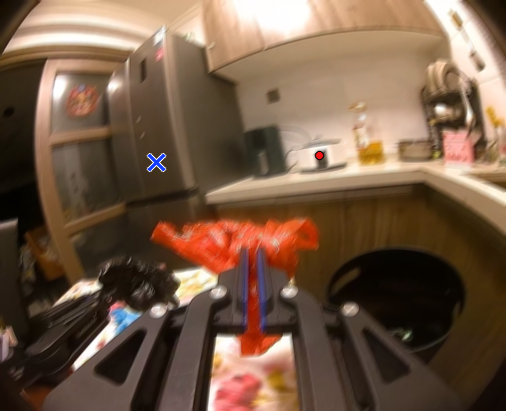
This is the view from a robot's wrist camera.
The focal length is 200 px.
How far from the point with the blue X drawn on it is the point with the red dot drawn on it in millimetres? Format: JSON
{"estimate_mm": 818}
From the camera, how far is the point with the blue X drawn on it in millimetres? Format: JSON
{"estimate_mm": 890}
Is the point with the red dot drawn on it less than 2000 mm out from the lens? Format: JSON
{"estimate": true}
